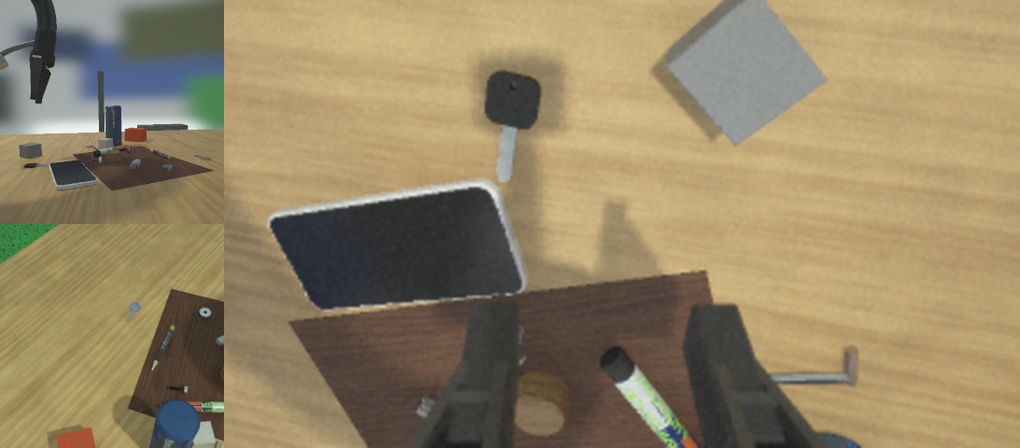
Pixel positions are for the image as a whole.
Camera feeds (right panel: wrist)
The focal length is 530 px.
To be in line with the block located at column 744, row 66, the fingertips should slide 2.3 in to the right.
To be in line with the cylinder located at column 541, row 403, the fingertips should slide 0.9 in to the left.
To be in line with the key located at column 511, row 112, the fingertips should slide 1.3 in to the left.
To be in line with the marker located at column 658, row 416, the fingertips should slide 1.9 in to the right.
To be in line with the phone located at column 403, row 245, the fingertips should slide 4.0 in to the left.
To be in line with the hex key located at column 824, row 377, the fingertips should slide 5.3 in to the right.
